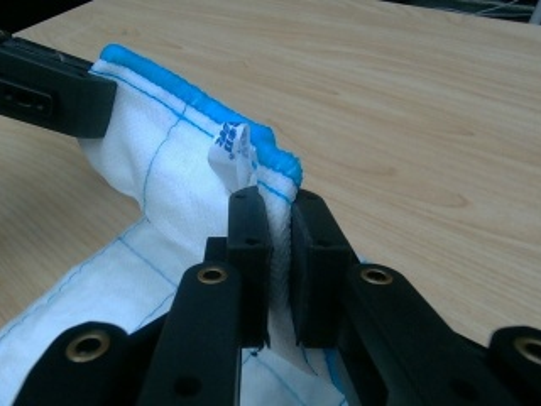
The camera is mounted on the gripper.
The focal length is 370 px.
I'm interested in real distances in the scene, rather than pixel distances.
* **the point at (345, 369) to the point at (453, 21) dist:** 15.8 inches
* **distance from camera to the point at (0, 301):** 7.0 inches
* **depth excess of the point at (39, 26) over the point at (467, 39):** 3.9 inches
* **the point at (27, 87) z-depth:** 4.6 inches
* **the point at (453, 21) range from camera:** 14.7 inches
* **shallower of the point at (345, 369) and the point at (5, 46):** The point at (345, 369)
